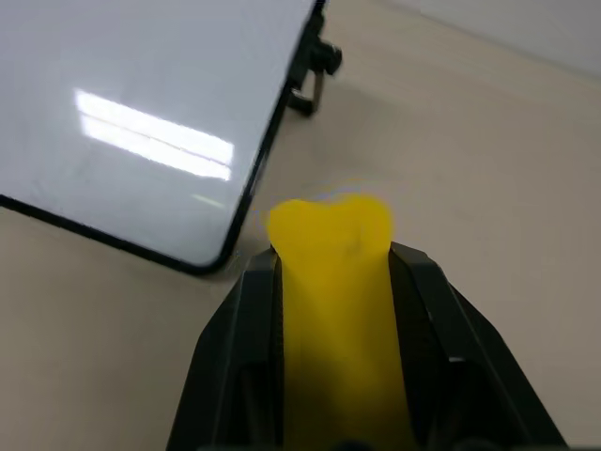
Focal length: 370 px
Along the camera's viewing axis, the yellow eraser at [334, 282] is 8.9 cm out.
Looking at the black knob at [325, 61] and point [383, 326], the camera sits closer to point [383, 326].
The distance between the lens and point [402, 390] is 7.6 cm.
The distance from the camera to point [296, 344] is 8.3 cm.
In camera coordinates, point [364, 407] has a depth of 7.5 cm.
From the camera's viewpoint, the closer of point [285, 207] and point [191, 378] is point [191, 378].
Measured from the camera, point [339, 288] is 8.8 cm away.
